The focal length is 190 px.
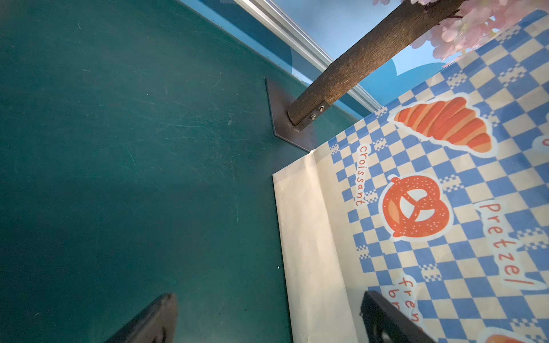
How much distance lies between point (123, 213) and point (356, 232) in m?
0.206

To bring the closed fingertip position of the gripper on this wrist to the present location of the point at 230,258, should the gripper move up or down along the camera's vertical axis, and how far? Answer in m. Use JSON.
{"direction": "down", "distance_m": 0.024}

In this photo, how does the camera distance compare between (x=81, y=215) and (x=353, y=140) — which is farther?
(x=353, y=140)

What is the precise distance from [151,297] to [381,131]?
243 mm

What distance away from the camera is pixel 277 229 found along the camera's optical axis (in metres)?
0.260

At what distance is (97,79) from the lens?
18.3cm

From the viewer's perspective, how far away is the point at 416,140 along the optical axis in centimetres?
16.7

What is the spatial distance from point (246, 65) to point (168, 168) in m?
0.263

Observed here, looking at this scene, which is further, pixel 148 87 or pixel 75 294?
pixel 148 87

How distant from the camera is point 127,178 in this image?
168mm

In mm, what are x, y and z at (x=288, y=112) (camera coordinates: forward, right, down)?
(388, 37, -132)

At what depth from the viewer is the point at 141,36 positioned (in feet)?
0.766

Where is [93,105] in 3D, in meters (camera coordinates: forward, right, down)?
(0.172, -0.159, -0.065)

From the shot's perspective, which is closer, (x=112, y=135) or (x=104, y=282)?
(x=104, y=282)

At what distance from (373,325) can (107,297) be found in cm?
16.7

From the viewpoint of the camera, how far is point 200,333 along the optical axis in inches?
6.34

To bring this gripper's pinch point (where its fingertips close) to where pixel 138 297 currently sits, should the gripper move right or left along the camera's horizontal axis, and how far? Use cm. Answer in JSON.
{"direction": "left", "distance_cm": 9.9}

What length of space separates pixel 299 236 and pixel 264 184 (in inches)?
3.40

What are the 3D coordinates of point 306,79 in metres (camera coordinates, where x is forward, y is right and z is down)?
(0.515, 0.097, -0.258)

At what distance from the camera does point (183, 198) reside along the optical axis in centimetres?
19.3

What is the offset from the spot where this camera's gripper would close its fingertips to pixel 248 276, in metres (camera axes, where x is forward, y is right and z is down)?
(0.112, -0.024, 0.045)

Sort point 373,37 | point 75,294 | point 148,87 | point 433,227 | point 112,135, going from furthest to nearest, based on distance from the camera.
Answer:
point 373,37
point 148,87
point 112,135
point 433,227
point 75,294

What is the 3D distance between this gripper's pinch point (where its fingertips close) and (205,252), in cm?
11.3

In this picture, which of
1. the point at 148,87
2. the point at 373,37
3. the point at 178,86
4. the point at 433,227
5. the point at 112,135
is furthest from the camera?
the point at 373,37

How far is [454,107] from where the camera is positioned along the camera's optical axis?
156 millimetres

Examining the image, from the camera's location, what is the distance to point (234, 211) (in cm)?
22.6

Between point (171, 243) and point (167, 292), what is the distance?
0.036 meters
